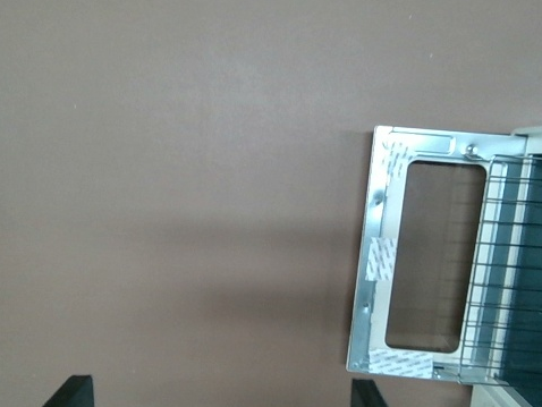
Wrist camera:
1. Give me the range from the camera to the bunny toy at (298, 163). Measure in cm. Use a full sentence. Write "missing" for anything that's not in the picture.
missing
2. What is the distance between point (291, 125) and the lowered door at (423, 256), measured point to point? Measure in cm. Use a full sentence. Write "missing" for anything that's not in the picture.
The estimated distance from the lowered door at (423, 256) to point (291, 125) is 22.8cm.
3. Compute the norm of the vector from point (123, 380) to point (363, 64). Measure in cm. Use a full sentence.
The straight-line distance between point (123, 380) and point (363, 64) is 49.7cm.
